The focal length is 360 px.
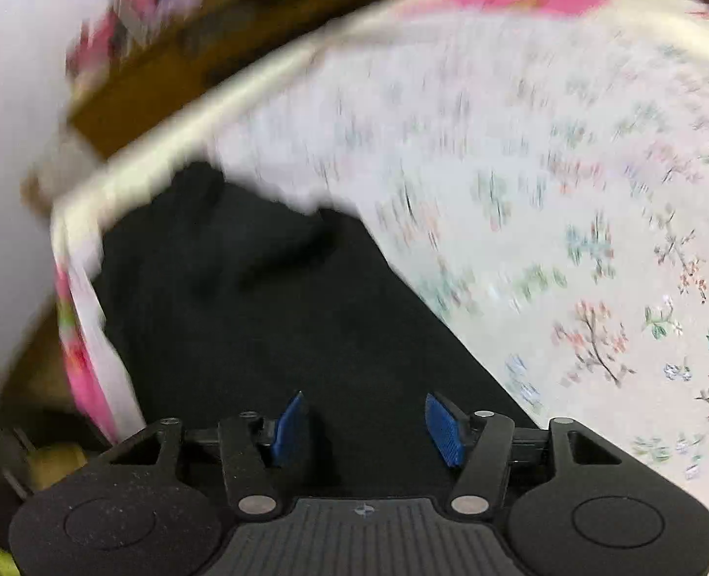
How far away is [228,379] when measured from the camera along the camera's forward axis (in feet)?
0.722

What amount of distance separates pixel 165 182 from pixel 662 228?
1.572ft

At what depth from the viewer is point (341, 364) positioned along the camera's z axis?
0.210 metres

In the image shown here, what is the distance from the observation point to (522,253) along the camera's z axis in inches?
8.25

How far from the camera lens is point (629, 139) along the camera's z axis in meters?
0.216

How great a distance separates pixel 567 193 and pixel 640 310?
97 millimetres

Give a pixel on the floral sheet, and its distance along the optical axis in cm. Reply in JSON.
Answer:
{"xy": [584, 211], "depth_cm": 20.7}

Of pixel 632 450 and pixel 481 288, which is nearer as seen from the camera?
pixel 632 450

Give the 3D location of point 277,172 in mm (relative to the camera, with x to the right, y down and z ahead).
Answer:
(-78, -117, 350)

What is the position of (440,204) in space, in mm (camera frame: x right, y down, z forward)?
(61, -60, 251)

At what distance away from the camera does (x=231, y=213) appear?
0.311m

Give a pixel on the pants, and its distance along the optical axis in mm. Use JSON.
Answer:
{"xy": [276, 319], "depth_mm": 237}

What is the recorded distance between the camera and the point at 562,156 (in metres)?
0.234

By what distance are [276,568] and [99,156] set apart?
1.014 meters

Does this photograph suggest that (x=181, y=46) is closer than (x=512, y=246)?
No

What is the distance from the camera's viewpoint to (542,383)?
6.61 inches

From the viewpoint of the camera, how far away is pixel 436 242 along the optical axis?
0.235 m

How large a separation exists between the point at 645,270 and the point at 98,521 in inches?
10.45

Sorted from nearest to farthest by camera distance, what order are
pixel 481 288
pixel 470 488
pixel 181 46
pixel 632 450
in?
pixel 470 488
pixel 632 450
pixel 481 288
pixel 181 46
